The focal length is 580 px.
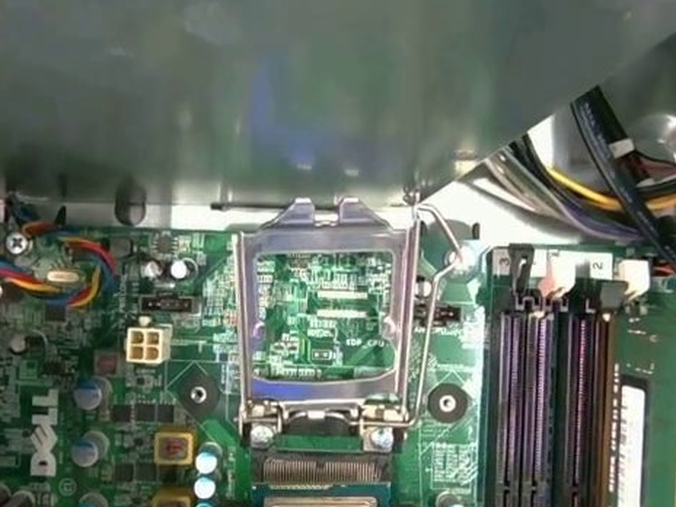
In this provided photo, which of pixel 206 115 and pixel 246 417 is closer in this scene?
pixel 206 115

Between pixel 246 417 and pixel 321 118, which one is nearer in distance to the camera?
pixel 321 118

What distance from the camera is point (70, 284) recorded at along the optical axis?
6.53 inches

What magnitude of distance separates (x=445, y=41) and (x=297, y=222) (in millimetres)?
87

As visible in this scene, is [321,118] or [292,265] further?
[292,265]

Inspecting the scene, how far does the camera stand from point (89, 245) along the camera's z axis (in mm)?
142

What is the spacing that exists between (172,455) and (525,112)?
130 millimetres

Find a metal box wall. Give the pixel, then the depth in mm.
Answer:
(261, 70), 72 mm

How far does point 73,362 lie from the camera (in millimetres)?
165

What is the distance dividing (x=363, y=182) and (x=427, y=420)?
0.08 metres

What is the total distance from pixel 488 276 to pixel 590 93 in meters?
0.07

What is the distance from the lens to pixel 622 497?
0.16 metres

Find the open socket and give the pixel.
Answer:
(325, 471)

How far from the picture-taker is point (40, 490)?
16.1cm

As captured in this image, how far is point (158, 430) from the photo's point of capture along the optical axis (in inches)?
6.37

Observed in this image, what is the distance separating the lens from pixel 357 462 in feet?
0.51

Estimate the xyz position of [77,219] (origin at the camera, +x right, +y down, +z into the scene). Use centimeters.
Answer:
(-8.2, -1.1, 17.6)

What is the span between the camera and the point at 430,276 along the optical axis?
176 millimetres

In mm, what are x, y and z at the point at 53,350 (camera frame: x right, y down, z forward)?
(-86, 29, 165)
